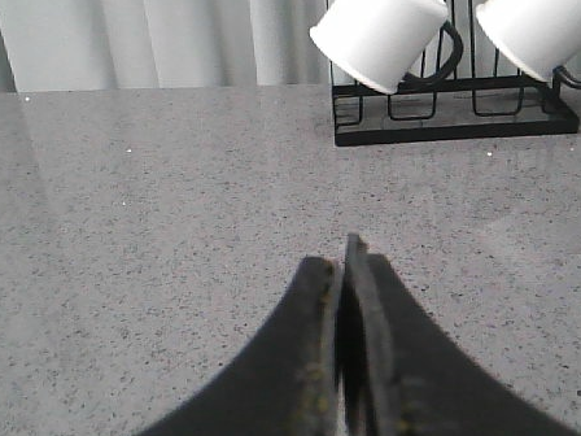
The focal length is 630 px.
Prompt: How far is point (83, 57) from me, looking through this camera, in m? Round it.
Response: 0.77 m

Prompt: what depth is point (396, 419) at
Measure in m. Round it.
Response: 0.07 m

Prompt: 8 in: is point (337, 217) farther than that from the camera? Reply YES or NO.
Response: YES

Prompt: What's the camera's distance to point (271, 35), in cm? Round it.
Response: 73 cm

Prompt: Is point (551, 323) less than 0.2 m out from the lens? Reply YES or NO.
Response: NO

